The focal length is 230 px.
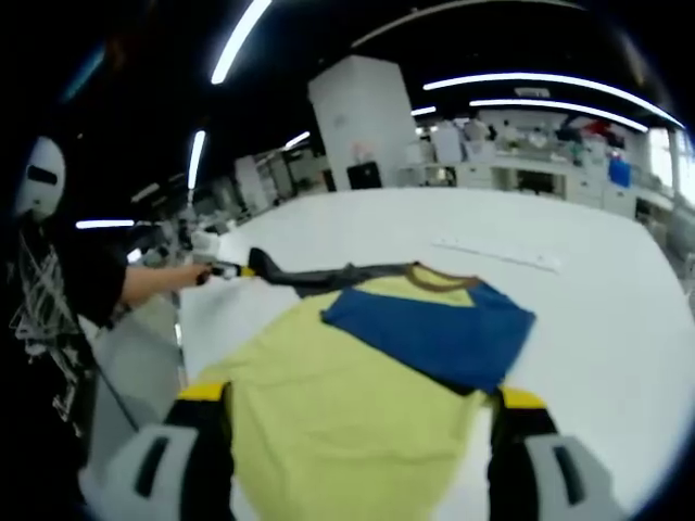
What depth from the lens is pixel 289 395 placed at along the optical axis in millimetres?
250

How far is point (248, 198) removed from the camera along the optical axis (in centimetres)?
480.8

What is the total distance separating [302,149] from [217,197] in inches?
94.71

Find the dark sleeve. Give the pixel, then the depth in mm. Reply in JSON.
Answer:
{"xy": [326, 277], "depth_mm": 463}

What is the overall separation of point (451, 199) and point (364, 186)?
6.616 feet

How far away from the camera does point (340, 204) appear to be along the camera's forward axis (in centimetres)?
115.8

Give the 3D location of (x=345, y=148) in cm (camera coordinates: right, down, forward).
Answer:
(-16.2, -184.0, 277.6)

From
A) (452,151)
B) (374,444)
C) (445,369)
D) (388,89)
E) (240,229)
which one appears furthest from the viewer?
(388,89)

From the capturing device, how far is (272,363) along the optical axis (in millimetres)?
304

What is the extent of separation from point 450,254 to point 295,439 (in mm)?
433

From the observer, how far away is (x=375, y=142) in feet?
8.57

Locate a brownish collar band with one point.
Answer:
(440, 280)

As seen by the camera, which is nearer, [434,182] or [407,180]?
[407,180]

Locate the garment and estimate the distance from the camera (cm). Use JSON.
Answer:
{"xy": [348, 413], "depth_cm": 21.6}

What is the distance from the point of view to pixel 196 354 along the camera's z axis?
355 mm

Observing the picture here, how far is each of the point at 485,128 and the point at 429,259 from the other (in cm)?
447.9

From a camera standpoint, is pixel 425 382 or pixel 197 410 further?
pixel 425 382

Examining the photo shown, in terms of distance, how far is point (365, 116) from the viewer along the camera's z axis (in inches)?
95.55

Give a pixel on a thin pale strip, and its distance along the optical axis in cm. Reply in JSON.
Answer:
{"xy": [500, 255], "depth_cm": 40.1}

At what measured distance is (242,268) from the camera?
0.56 m

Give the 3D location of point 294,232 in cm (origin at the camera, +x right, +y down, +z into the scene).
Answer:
(-25.5, -19.7, 89.2)

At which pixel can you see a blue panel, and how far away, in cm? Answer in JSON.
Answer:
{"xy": [434, 326], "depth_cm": 29.0}
